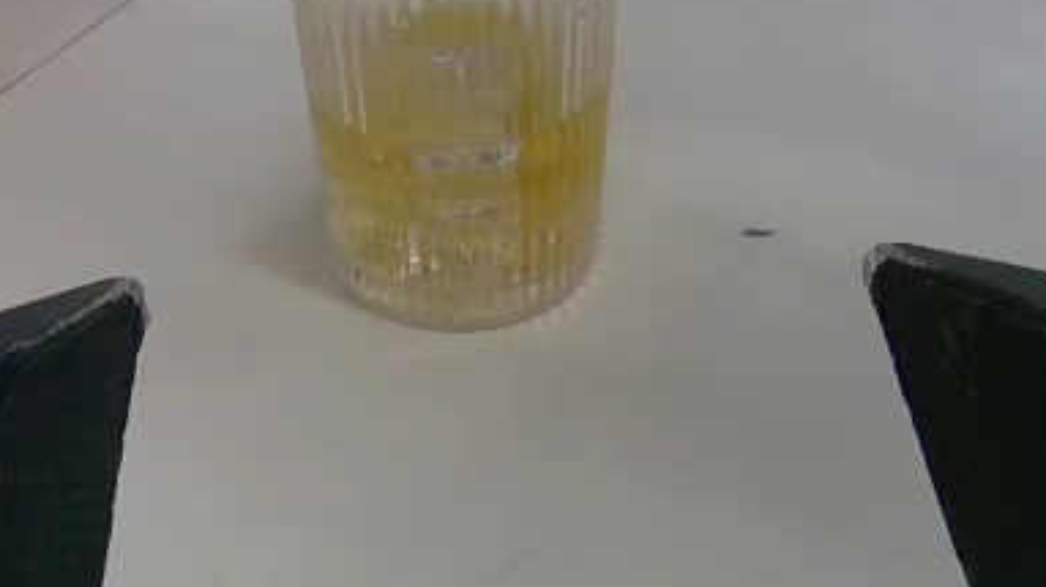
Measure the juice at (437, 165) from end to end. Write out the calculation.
True span ≈ 6.2 cm
Opposite edges: (323, 165), (602, 165)
Span in pixels = 602 − 323 = 279 px
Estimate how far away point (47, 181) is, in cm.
30.8
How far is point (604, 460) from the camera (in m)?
0.221
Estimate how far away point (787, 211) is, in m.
0.270
